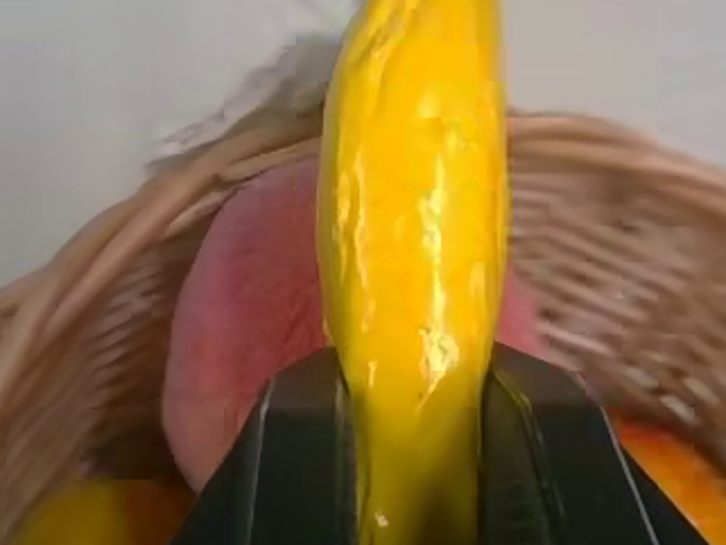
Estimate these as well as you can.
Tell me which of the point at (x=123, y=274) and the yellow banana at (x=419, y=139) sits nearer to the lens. the yellow banana at (x=419, y=139)
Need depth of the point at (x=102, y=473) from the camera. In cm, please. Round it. 17 cm
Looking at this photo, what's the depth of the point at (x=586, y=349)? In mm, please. 220 mm
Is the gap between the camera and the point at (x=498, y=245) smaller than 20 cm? yep
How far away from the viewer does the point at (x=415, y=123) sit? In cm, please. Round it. 9 cm
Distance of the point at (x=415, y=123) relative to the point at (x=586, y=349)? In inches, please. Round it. 6 in
